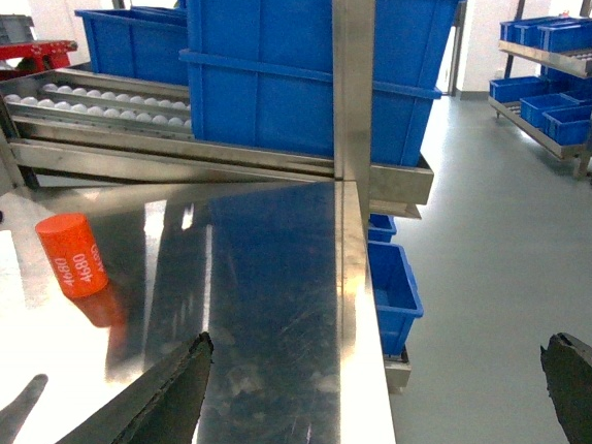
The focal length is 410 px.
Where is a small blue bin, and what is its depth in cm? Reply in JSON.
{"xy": [397, 294], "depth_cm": 127.5}
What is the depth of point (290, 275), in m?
0.496
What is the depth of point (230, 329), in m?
0.412
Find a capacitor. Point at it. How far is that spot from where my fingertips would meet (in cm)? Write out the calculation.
Where the fingertips would meet: pixel (374, 344), depth ≈ 10.1 cm
Capacitor: pixel (72, 255), depth ≈ 43.2 cm
Forward = object depth − fingertip depth = 43.2 − 10.1 = 33.1 cm
Right of the fingertips ≈ -28.8 cm
Down from the fingertips ≈ -1.8 cm
Straight-line distance = √(forward² + right² + down²) = √(33.1² + (-28.8)² + (-1.8)²) = 43.9 cm
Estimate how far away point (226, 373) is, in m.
0.362
